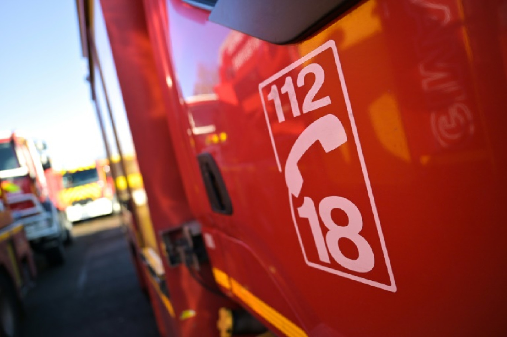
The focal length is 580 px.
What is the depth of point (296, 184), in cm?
105.1
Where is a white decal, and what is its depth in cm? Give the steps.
Pixel: (324, 186)
Endpoints: (297, 60), (356, 280)
Apparent span = sqrt((356 - 297)^2 + (280 - 60)^2) = 228 px
True span: about 38.0 cm
Depth = focal length * true span / apparent span = 580 * 38.0 / 228 = 96.7 cm
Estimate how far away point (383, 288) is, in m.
0.92
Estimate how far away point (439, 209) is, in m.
0.83
